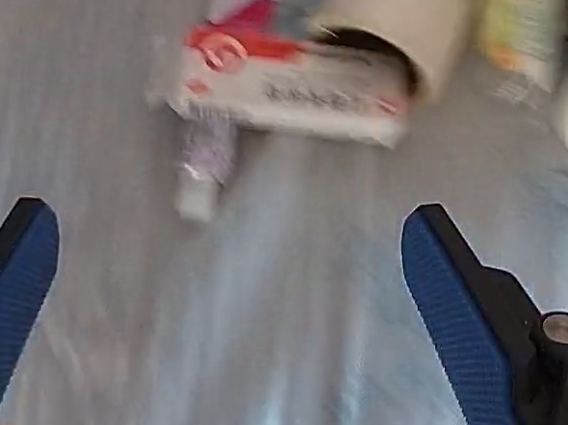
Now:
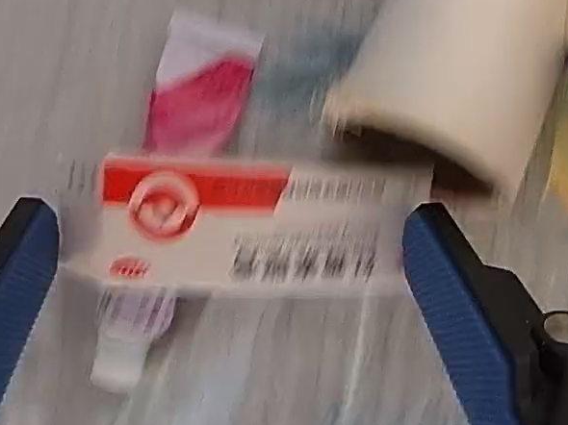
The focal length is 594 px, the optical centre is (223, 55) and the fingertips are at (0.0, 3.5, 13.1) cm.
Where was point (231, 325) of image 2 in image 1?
[275, 169]
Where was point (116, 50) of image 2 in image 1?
[179, 0]
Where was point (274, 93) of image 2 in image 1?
[289, 19]
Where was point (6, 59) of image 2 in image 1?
[100, 13]
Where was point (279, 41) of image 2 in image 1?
out of view
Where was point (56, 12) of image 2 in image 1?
out of view
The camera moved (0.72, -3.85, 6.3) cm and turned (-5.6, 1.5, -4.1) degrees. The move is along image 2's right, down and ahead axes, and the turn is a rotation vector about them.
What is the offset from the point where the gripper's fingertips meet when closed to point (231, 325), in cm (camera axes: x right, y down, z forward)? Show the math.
Same point in image 1: (275, 169)
Lens distortion: too large to triangulate
Estimated depth ~ 11.6 cm
Right of the camera ~ 0.2 cm
Down from the camera ~ 5.7 cm
Offset = (right, down, depth) - fingertips = (0.2, 5.7, 11.6) - (0.0, 3.5, 13.1) = (0.2, 2.2, -1.5) cm
Between the fingers? maybe
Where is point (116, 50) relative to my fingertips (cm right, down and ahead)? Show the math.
Same point in image 1: (179, 0)
Lens distortion: small
Corrected for the turn = (179, 0) rotated by (5.6, -1.5, 4.1) degrees = (169, -63)
Shift in y = -63 - 50 = -113 px
Pixels from centre = -63 - 55 = -118 px
Depth = (focal length * move down - pixels from centre * move ahead) / shift = (594 * (-3.85) - (-118) * 6.3) / (-113) = (-2286.9 - (-743.4)) / (-113) = -1543.5 / (-113) = 13.7 cm
Right of the camera = (x - centre x) * depth / focal length = (116 - 223) * 13.7 / 594 = -2.5 cm
Down from the camera = (y - centre y) * depth / focal length = (50 - 55) * 13.7 / 594 = -0.1 cm
Offset = (right, down, depth) - fingertips = (-2.5, -0.1, 13.7) - (0.0, 3.5, 13.1) = (-2.5, -3.6, 0.6) cm
Between the fingers? no
